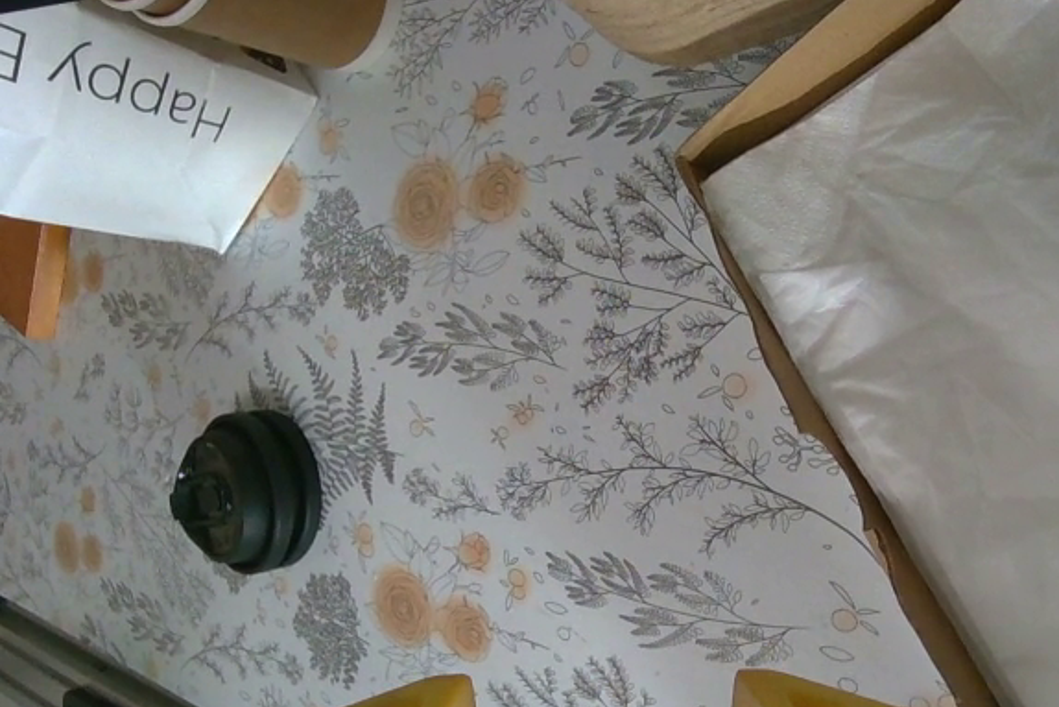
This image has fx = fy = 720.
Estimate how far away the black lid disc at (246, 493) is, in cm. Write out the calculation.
True size ≈ 8.8 cm
Opposite edges: (246, 410), (246, 573)
Size in the image = 573 - 410 = 163 px
Distance from the camera = focal length × true size / size in the image = 720 × 8.8 / 163 = 38.9 cm
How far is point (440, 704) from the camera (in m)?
0.080
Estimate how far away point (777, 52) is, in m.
0.246
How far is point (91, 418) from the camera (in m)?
0.515
